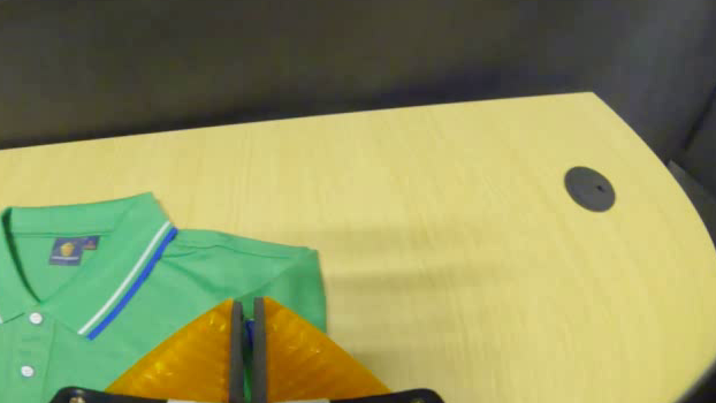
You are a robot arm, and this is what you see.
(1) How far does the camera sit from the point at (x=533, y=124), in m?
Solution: 0.336 meters
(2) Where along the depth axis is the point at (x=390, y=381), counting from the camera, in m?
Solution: 0.181 meters
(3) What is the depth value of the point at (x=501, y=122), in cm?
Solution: 33.4 centimeters
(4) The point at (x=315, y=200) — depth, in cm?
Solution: 26.1 centimeters
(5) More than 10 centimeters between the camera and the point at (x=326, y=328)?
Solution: Yes
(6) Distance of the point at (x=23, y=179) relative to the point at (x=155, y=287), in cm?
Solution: 20.5 centimeters
